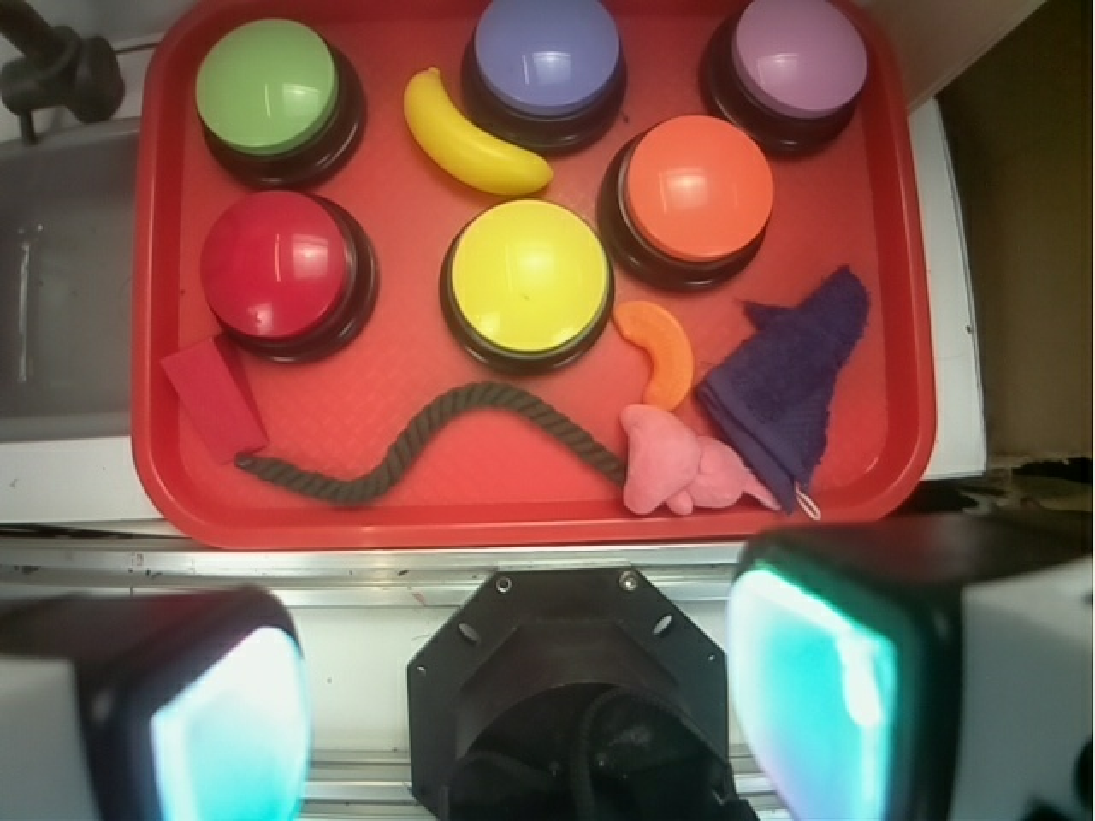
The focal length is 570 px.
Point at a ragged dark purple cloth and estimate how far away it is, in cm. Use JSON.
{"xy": [787, 385], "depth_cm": 27.3}
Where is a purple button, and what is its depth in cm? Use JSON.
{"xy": [548, 55], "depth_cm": 26.6}
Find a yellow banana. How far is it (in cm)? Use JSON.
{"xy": [471, 137], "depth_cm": 27.9}
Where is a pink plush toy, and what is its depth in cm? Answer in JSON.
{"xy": [676, 467], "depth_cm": 25.9}
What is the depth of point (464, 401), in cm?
28.8
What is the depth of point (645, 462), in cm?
26.1
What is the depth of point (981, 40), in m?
0.224
